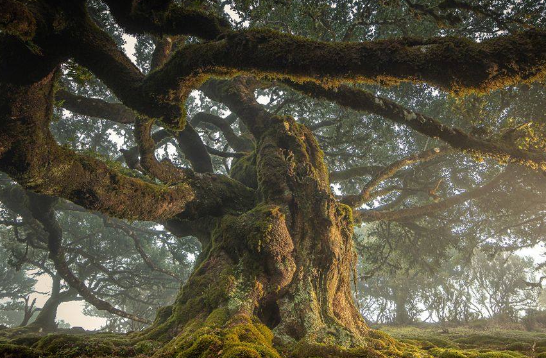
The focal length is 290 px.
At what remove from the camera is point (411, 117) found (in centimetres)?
721

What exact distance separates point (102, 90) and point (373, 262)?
14.6 m

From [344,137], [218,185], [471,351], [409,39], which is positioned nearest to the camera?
[409,39]

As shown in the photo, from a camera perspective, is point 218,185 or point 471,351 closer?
point 471,351

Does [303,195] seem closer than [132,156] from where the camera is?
Yes

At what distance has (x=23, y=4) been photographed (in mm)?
4073

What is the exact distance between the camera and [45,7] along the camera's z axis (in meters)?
4.72

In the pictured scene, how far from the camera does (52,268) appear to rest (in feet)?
71.7

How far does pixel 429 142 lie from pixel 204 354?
13.1 meters

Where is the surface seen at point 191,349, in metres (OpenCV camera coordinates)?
(-0.99, 2.06, 3.61)

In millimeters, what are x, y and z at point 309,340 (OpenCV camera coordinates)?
(588, 2574, 4724)

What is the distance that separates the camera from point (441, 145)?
481 inches

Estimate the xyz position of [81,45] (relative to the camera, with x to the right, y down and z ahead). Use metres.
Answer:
(-3.40, -2.38, 5.17)

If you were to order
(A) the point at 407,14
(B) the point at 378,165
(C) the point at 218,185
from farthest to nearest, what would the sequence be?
(B) the point at 378,165 > (A) the point at 407,14 > (C) the point at 218,185

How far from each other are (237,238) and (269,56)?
3677 millimetres

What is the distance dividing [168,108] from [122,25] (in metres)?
1.67

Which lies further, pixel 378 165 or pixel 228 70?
pixel 378 165

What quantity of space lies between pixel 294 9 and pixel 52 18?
862 centimetres

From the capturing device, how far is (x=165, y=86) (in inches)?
202

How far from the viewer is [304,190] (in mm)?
7354

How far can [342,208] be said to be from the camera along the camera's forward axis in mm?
7725

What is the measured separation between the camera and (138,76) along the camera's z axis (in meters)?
5.53

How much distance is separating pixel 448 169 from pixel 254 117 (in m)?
11.5
